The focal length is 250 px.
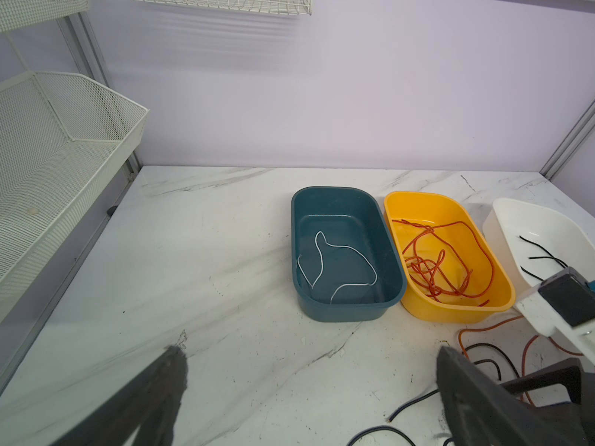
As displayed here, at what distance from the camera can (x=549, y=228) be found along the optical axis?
0.49m

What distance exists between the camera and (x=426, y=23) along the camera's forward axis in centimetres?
48.7

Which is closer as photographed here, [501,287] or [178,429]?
[178,429]

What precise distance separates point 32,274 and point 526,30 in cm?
87.9

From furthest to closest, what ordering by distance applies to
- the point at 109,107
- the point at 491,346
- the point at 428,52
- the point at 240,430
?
the point at 428,52
the point at 109,107
the point at 491,346
the point at 240,430

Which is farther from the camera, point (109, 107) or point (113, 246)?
point (113, 246)

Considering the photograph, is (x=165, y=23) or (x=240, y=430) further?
(x=165, y=23)

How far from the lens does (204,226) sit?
50.0 centimetres

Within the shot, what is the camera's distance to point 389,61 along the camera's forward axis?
1.740 feet

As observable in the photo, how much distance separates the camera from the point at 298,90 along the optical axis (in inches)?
22.20

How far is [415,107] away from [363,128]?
134 millimetres

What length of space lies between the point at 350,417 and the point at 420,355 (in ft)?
0.42

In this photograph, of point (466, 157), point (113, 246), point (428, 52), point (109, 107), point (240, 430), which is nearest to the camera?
point (240, 430)

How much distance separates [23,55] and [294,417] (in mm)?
583

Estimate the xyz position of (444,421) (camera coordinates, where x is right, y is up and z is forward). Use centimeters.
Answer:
(17.8, -22.5, 29.5)

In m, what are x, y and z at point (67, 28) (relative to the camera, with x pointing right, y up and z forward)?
(-0.395, 0.314, 0.456)

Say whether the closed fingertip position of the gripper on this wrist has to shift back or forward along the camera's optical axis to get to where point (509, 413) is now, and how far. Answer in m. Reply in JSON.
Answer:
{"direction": "back", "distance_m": 0.032}

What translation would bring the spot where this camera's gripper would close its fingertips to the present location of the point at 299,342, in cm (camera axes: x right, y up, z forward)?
(-0.2, -10.7, 26.0)

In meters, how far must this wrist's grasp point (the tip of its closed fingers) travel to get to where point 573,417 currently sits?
0.21

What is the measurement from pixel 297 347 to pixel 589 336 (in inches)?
11.43

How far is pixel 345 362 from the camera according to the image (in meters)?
0.34

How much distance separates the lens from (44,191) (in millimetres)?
355

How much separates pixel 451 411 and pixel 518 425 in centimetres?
3.0

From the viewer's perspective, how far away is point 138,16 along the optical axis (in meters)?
0.47

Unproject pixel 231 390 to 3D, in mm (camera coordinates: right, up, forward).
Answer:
(-79, -190, 315)

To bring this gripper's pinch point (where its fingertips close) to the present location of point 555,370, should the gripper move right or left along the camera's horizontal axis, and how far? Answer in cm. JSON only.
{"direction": "right", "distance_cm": 22.8}

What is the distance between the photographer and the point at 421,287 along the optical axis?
16.39 inches
